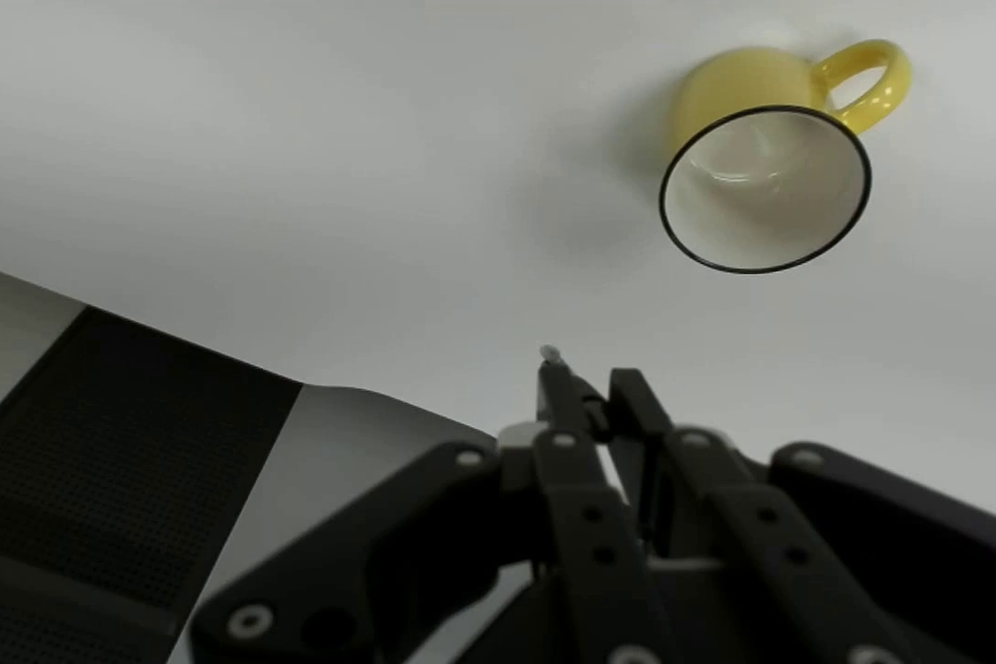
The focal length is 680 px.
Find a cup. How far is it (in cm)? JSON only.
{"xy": [766, 181], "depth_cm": 40.4}
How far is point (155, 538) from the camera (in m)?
0.77
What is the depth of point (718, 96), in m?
0.33
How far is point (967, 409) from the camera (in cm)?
51.9
